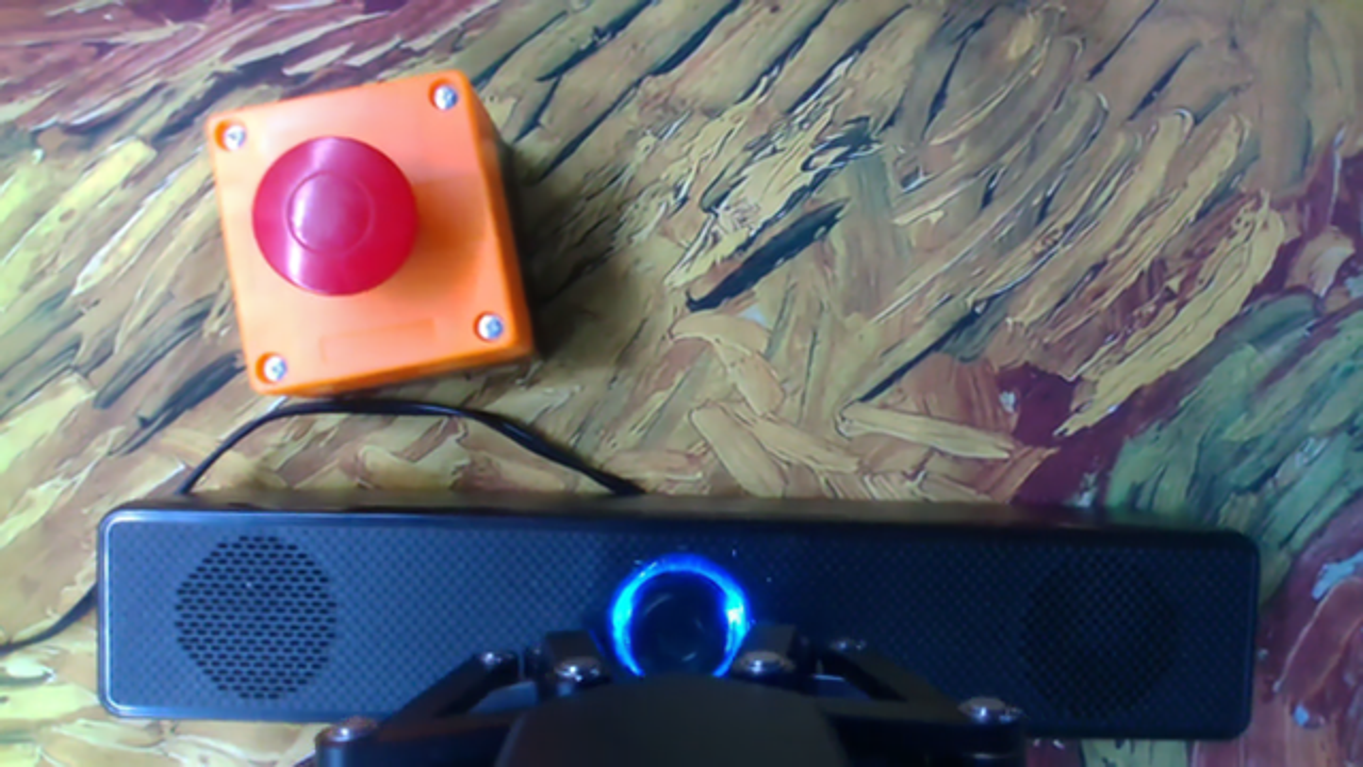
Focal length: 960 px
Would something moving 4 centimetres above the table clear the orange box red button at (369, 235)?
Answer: No.
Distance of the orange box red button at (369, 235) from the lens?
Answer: Maybe 23.8 centimetres.
